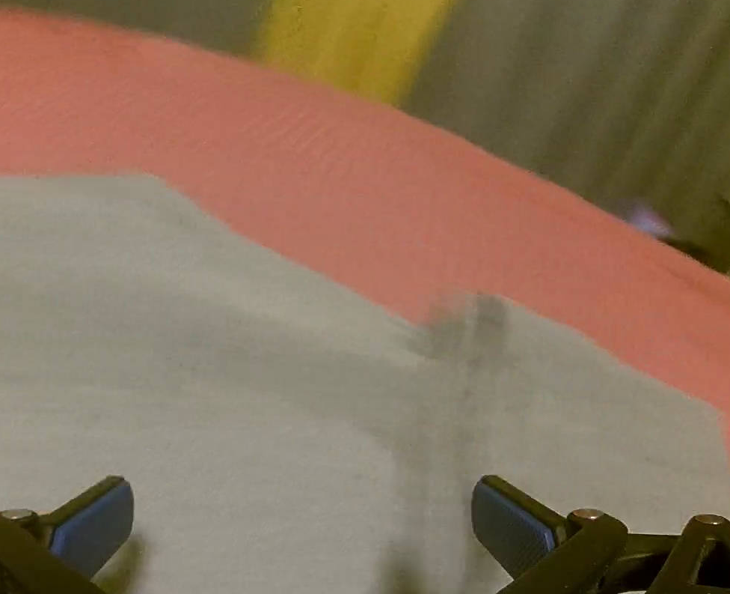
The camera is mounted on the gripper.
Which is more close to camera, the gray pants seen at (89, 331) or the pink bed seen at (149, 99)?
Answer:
The gray pants is nearer.
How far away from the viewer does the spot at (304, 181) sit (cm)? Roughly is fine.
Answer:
It's 40 cm away.
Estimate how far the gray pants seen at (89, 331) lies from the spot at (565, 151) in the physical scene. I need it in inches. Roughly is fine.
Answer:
Just about 57 in.
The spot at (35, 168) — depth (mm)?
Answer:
The spot at (35, 168) sits about 318 mm away.
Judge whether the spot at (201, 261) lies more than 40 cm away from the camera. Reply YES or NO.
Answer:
NO.
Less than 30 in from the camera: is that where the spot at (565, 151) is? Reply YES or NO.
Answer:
NO.
